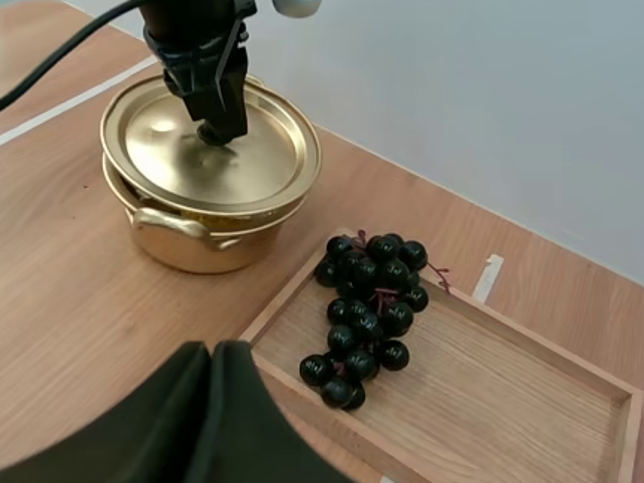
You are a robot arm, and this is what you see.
Query: Relative to the camera, is the gold lid located at (212, 152) nearer than the spot at pixel (40, 380)?
A. No B. Yes
Result: A
Query: Relative to the camera, is the spot at pixel (507, 115) nearer than the gold pot located at (190, 237)?
A. No B. Yes
Result: A
Query: Relative to the camera, is the spot at pixel (294, 243) nearer than the wooden tray located at (515, 436)?
A. No B. Yes
Result: A
Query: Relative to the camera, is the spot at pixel (370, 72) nearer than the spot at pixel (538, 354)?
A. Yes B. No
Result: B
Query: Is the spot at pixel (125, 345) or is the spot at pixel (528, 8) the farther one from the camera?
A. the spot at pixel (125, 345) B. the spot at pixel (528, 8)
Result: B
Query: Could you tell me how far apart the spot at pixel (40, 380) and the wooden tray located at (515, 436) really are?
A. 7.8 cm B. 66.0 cm C. 32.4 cm D. 15.9 cm
Result: C
Query: Between the gold lid located at (212, 152) and the spot at pixel (294, 243), how far is it?
A. 104.2 cm B. 50.4 cm C. 11.8 cm D. 24.4 cm
Result: C
